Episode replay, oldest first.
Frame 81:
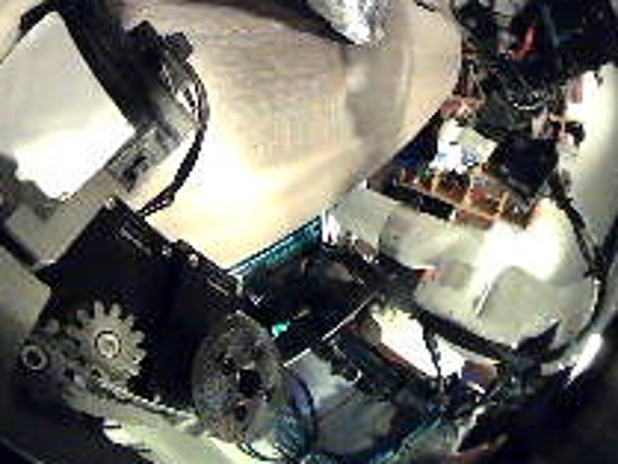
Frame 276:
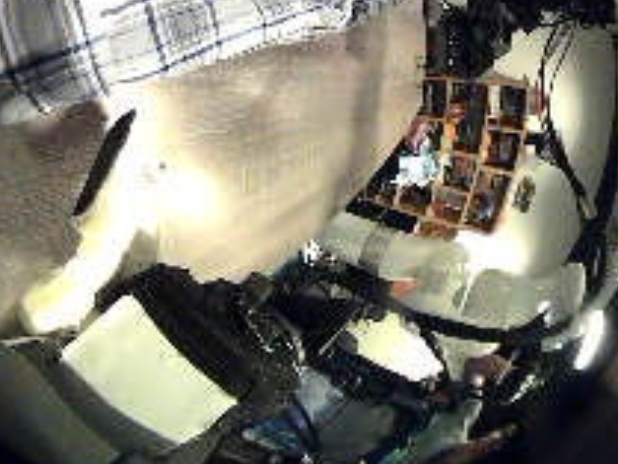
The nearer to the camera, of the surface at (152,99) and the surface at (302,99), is the surface at (152,99).
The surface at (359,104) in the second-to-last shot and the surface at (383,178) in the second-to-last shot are 214 cm apart.
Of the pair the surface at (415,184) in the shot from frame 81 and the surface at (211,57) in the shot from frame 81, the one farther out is the surface at (415,184) in the shot from frame 81.
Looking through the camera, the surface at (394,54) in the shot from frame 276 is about 35 cm away.
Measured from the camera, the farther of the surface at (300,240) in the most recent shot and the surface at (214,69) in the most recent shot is the surface at (300,240) in the most recent shot.
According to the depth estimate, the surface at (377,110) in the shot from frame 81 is 29 cm from the camera.
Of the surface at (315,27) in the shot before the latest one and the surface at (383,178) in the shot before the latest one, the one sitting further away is the surface at (383,178) in the shot before the latest one.
